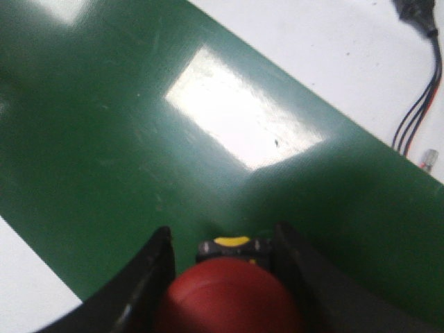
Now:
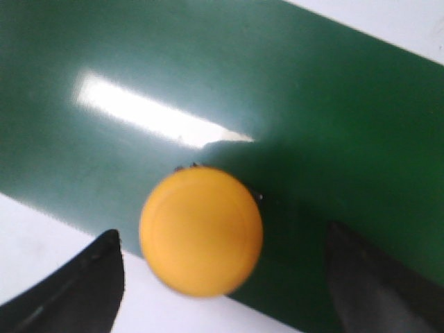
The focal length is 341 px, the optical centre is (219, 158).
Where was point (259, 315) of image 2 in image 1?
out of view
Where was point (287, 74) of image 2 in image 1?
out of view
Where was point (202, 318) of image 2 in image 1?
out of view
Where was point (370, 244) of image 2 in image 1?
on the gripper
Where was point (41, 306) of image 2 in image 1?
on the gripper
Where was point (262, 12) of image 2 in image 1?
out of view
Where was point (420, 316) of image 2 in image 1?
on the gripper
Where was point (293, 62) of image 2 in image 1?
out of view
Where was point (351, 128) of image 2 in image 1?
out of view
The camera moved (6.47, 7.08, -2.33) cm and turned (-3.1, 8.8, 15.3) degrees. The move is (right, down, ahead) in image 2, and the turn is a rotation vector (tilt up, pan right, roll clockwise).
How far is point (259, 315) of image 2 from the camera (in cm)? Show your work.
Same point in image 1: out of view, so can't triangulate
Depth by eye ≈ 24.7 cm
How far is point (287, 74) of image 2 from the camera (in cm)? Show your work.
Same point in image 1: out of view, so can't triangulate
Depth by eye ≈ 17.7 cm
